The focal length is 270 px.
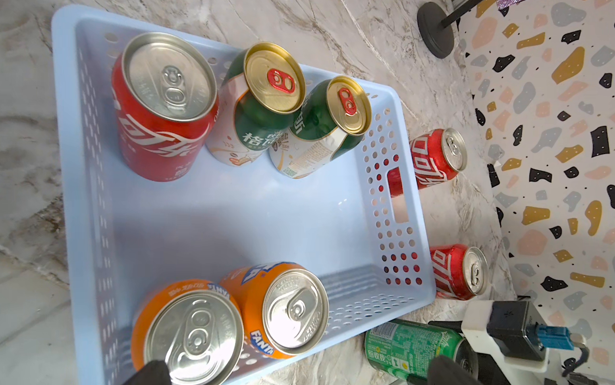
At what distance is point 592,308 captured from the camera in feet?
1.843

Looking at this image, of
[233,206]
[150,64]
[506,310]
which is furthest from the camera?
[233,206]

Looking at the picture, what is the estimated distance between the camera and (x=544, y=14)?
638 mm

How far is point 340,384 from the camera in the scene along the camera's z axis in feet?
1.022

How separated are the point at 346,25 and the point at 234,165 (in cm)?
31.3

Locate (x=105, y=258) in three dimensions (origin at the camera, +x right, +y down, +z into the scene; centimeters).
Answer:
(-15.6, 4.8, 19.6)

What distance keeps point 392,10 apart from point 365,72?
0.173 m

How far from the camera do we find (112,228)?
0.725 feet

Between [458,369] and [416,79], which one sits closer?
[458,369]

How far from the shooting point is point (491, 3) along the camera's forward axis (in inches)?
27.99

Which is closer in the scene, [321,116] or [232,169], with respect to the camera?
[321,116]

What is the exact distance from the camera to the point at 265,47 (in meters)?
0.215

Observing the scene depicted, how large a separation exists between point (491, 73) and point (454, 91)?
171 millimetres

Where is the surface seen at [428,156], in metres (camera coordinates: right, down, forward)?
(0.148, -0.039, 0.339)

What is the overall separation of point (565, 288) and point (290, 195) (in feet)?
2.230

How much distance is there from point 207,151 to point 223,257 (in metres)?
0.106

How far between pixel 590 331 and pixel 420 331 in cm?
56.4

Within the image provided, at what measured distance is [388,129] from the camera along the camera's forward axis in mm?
354

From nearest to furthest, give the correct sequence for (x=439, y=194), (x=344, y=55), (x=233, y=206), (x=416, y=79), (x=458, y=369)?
1. (x=458, y=369)
2. (x=233, y=206)
3. (x=344, y=55)
4. (x=439, y=194)
5. (x=416, y=79)

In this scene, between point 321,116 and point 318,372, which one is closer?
point 321,116

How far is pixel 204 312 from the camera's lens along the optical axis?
5.77 inches

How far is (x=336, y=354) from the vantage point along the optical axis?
31.7 centimetres

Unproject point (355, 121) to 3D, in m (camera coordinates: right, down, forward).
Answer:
(0.043, -0.059, 0.251)
